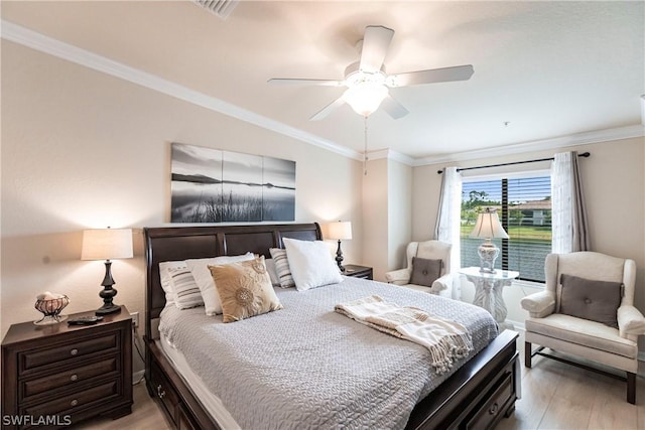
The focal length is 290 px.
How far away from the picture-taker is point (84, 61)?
214cm

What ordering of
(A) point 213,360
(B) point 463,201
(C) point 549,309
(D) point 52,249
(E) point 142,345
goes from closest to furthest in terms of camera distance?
1. (A) point 213,360
2. (D) point 52,249
3. (E) point 142,345
4. (C) point 549,309
5. (B) point 463,201

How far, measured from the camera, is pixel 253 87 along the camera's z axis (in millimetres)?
2535

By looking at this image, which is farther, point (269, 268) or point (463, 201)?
point (463, 201)

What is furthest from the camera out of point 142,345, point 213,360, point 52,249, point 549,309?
point 549,309

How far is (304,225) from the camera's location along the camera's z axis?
11.9ft

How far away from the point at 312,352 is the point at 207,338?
2.07ft

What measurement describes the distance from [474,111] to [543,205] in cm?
195

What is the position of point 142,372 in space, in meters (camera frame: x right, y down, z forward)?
(-1.53, 1.33, 2.44)

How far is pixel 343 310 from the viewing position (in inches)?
78.6

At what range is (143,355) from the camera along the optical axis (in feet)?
7.97

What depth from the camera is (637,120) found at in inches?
118

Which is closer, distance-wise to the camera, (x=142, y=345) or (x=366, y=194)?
(x=142, y=345)

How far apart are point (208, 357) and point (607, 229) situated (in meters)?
4.32

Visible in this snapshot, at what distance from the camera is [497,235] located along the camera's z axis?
3.46 meters

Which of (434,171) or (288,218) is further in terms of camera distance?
(434,171)

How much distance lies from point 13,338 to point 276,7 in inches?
95.0

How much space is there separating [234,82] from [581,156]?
404cm

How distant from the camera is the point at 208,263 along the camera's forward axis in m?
2.31

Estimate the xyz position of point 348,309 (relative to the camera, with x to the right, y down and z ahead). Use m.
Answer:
(0.18, 0.65, 1.97)

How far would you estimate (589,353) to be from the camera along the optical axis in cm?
248

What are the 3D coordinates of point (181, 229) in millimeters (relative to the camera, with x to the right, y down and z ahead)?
(-1257, 126, 2568)

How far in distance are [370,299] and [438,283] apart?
5.83 ft
